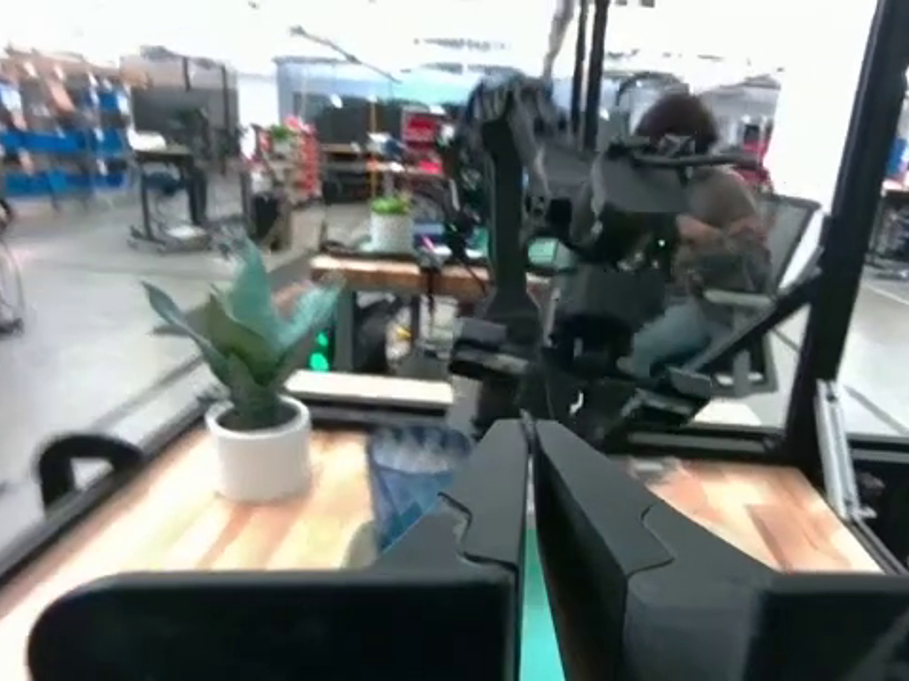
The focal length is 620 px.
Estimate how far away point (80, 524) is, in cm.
55.1
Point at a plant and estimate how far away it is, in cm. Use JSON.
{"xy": [252, 343], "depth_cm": 56.2}
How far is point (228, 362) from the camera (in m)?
0.57
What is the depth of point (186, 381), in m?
3.02
